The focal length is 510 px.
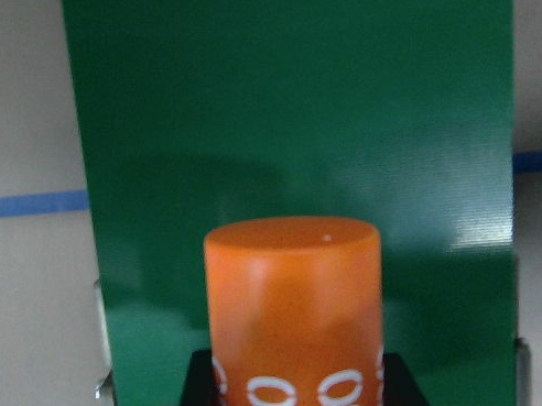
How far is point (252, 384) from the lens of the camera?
13.2 cm

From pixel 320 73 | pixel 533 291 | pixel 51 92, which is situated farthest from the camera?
pixel 533 291

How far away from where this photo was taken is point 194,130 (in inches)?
6.73

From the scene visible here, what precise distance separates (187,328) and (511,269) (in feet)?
0.384

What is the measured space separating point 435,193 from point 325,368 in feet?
0.255

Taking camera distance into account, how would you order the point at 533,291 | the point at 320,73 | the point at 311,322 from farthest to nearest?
the point at 533,291 → the point at 320,73 → the point at 311,322

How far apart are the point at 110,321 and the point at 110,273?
0.018m

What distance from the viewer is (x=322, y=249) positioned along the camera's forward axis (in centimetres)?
12.7

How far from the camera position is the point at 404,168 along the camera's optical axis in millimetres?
175

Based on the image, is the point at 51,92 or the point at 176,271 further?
the point at 51,92

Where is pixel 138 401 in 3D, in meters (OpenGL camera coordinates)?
(-0.049, -0.073, -0.187)

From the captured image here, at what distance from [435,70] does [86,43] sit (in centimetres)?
11.6

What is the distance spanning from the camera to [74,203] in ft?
0.818

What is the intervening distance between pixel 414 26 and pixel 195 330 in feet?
0.423

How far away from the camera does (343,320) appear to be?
131 millimetres

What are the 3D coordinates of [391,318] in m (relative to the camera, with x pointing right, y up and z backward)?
(0.043, -0.041, -0.184)

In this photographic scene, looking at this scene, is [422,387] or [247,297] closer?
[247,297]

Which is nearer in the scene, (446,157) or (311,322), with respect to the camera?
(311,322)

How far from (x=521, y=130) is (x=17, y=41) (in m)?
0.245

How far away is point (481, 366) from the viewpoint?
0.617 feet

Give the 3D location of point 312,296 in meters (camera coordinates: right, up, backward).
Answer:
(0.010, -0.023, -0.127)

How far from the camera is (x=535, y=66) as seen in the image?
0.799 feet

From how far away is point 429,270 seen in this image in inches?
7.14
